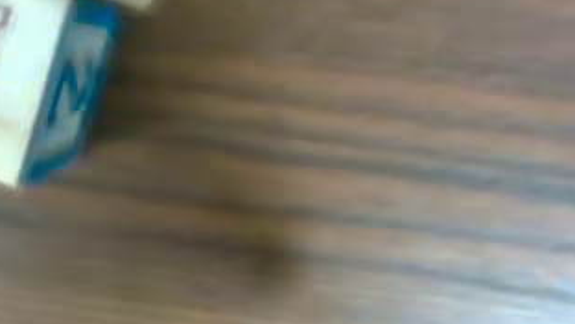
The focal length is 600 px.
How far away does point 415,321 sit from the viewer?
4.81 inches

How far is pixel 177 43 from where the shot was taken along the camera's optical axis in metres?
0.11

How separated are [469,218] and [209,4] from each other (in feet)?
0.20

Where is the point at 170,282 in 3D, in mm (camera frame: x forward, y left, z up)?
(119, 24, -25)

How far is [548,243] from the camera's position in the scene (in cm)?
12.1

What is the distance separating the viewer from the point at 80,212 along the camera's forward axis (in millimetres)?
116

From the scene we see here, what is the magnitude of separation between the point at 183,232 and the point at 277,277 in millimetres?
21

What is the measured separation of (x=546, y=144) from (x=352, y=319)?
0.05 metres

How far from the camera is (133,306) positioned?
0.393 feet

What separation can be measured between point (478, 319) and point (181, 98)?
0.07 meters

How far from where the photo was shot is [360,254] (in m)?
0.12

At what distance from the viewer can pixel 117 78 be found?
11.3 cm

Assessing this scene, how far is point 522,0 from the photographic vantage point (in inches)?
4.49

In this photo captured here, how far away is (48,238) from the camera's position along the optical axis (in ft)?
0.38

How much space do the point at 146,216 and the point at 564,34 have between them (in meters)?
0.08

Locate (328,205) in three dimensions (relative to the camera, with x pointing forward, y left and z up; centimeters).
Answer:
(11.8, -0.7, -0.8)

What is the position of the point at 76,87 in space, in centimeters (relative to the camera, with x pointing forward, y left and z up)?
(9.7, 3.5, 1.3)

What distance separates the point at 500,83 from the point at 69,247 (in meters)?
0.09
